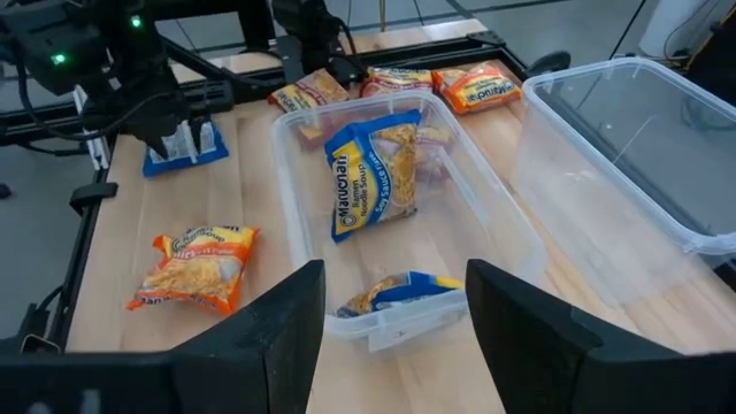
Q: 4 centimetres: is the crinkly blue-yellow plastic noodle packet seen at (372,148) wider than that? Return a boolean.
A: true
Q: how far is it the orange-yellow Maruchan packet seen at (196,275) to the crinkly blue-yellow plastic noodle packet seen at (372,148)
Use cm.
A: approximately 23.5 centimetres
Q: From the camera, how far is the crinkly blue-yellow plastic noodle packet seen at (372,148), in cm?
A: approximately 42.7 centimetres
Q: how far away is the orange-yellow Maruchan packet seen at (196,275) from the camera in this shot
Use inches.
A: approximately 15.5 inches
